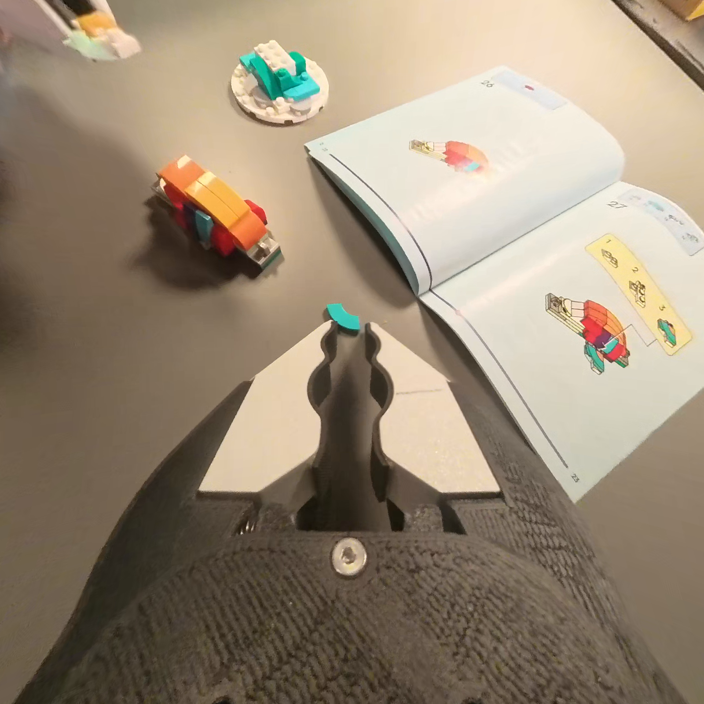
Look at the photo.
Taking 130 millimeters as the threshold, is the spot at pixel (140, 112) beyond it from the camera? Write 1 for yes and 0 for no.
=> 1
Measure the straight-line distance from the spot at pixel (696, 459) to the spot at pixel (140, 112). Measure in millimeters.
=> roughly 373 millimeters
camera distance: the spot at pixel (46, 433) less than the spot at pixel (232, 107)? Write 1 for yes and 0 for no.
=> 1
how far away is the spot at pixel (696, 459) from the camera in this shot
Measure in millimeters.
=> roughly 150 millimeters
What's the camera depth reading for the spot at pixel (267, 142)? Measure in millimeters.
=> roughly 189 millimeters
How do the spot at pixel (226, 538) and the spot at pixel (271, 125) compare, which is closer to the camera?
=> the spot at pixel (226, 538)
